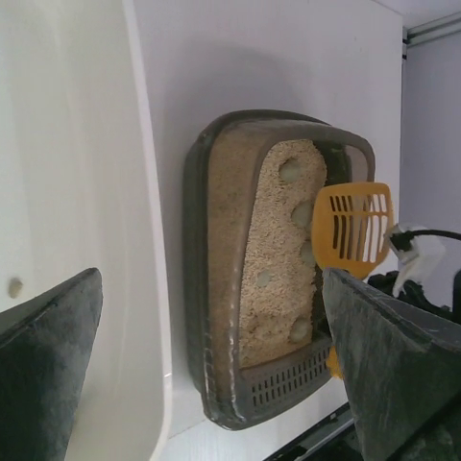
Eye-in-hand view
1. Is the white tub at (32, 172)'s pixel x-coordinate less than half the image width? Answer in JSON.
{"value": "yes"}
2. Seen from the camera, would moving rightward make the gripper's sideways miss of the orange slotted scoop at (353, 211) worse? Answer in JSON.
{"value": "no"}
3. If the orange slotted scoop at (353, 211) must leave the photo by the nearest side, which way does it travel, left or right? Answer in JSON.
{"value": "right"}
